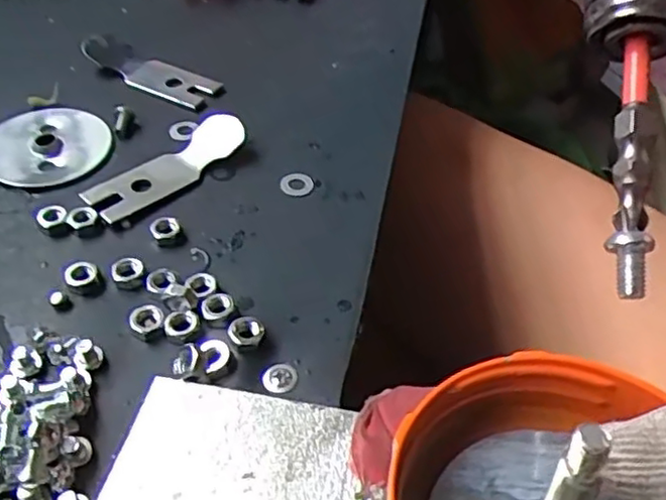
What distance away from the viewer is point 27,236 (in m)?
0.226

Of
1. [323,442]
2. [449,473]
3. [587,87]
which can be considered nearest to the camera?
[449,473]

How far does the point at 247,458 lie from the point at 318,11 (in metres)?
0.245

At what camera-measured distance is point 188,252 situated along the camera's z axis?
0.734 feet

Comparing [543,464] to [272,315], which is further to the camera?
[272,315]

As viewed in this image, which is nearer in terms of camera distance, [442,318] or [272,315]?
[272,315]

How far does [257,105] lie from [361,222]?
0.081m

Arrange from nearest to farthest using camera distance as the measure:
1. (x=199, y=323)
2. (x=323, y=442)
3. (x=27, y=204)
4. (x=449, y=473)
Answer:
(x=449, y=473) → (x=323, y=442) → (x=199, y=323) → (x=27, y=204)

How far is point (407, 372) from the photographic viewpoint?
1.196ft

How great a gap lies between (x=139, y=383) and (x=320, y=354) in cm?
5.1

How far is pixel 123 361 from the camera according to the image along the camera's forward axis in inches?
7.68

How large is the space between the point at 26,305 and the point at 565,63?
1.114 meters

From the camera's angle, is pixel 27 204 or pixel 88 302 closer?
pixel 88 302

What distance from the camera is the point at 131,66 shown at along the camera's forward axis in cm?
29.5

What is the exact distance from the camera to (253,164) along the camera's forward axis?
0.840 ft

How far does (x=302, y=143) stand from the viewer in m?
0.267

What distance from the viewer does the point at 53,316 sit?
203 millimetres

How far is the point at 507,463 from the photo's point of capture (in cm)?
13.7

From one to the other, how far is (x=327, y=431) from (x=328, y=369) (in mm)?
24

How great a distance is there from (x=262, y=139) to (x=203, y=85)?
0.151 ft

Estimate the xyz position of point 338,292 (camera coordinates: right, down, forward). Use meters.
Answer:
(0.002, 0.013, 0.214)

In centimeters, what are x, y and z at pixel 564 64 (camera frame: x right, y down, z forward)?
(39.1, -31.5, 115.0)

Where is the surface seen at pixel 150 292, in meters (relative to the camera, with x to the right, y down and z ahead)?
(-0.056, 0.013, 0.209)
